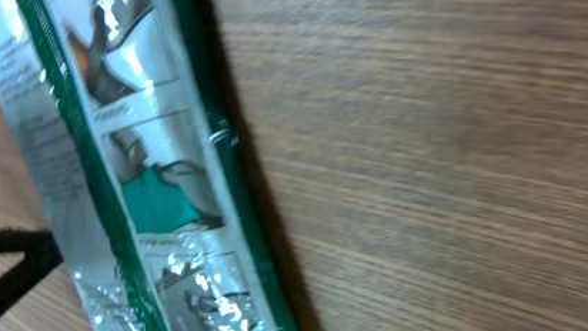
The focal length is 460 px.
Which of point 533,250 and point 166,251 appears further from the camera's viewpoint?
point 166,251

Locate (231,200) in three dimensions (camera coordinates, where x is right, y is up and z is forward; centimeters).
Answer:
(-2.0, -1.2, 15.4)

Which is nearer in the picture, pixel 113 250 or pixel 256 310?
pixel 256 310

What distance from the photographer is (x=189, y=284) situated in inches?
6.73

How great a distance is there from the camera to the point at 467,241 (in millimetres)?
118

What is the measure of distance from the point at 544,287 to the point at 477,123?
1.76 inches

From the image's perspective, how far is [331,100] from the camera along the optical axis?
130 mm

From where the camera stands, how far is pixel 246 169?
0.518ft

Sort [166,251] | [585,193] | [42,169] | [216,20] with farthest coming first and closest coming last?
[42,169] → [166,251] → [216,20] → [585,193]

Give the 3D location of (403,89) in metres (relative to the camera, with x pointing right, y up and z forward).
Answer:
(0.028, 0.019, 0.117)

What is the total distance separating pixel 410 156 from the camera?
0.396 ft

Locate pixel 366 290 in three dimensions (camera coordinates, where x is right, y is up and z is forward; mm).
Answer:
(23, -40, 143)

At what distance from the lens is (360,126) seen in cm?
12.7

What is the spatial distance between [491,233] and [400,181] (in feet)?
0.090

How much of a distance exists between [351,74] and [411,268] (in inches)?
2.26

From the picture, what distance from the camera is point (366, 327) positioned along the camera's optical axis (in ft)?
0.483

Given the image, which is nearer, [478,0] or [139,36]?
[478,0]

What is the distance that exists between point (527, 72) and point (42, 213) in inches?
9.80

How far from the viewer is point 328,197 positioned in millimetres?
140

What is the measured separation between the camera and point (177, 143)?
0.154 metres

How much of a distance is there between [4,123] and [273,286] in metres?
0.177

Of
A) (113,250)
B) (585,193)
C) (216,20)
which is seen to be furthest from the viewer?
(113,250)
